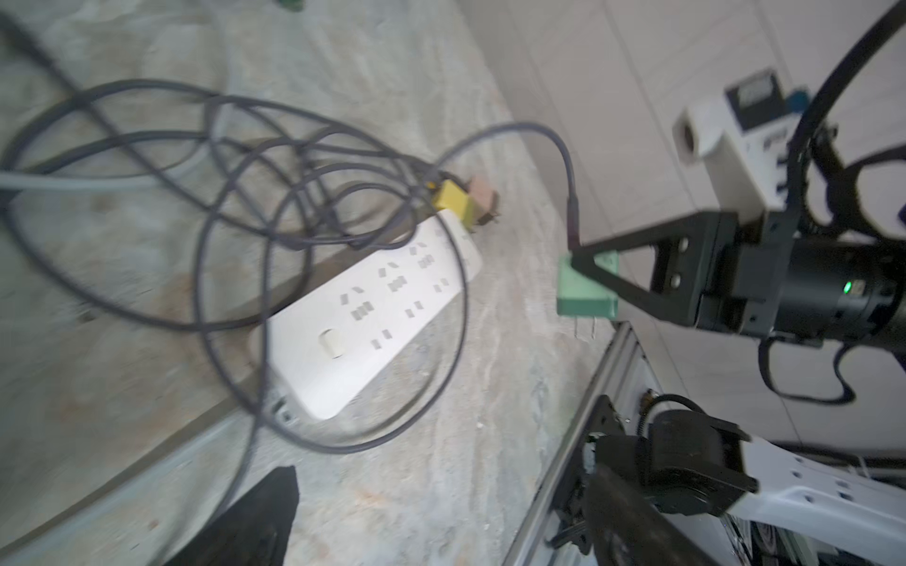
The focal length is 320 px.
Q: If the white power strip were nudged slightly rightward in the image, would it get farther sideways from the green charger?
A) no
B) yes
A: A
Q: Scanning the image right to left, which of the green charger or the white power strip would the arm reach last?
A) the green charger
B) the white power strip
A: B
